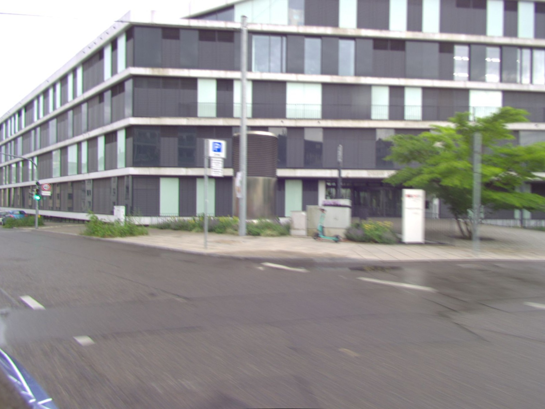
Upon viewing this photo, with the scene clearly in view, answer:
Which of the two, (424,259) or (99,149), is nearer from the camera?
(424,259)

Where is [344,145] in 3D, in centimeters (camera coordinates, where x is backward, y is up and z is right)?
(-2528, 433, 540)

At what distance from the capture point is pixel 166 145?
25721 mm

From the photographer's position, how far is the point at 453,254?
10.4 m

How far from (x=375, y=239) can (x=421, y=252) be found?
6.55 ft

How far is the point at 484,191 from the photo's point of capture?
1324 cm

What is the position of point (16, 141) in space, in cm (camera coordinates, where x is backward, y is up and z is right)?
(-5241, 917, -3818)

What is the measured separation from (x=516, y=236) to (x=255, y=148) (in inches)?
551

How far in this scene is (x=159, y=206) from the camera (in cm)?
2585

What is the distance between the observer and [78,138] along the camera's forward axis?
108ft

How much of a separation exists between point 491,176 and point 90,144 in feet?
105

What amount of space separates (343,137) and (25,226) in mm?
28159

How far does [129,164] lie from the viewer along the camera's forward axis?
26.0 metres

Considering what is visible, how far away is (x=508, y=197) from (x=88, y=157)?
107 ft

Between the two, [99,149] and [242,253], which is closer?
[242,253]

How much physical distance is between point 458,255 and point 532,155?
18.8 ft

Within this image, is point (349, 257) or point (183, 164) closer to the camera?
point (349, 257)

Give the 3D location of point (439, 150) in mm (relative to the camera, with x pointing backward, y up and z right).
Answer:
(-16434, 2606, 8257)

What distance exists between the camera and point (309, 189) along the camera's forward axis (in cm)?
2636

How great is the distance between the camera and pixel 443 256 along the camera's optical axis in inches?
395

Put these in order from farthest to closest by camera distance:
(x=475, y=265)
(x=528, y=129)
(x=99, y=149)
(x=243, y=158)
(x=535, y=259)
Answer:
(x=99, y=149) > (x=528, y=129) > (x=243, y=158) > (x=535, y=259) > (x=475, y=265)

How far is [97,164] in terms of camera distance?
99.8 ft

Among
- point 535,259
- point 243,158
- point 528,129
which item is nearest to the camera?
point 535,259
